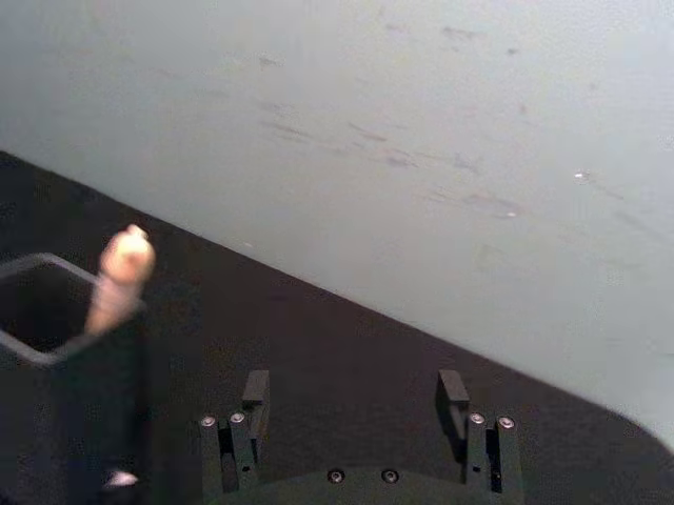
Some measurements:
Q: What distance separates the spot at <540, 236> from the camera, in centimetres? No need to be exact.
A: I'd say 38 centimetres.
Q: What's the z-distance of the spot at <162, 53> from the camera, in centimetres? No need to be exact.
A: That's 45 centimetres.
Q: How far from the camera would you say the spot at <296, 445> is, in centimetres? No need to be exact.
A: Roughly 29 centimetres.
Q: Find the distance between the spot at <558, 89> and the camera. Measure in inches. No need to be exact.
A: It's roughly 13 inches from the lens.
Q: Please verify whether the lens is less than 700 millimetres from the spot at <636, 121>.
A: Yes
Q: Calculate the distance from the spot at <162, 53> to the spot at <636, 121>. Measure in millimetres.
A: Around 463 millimetres, point to point.
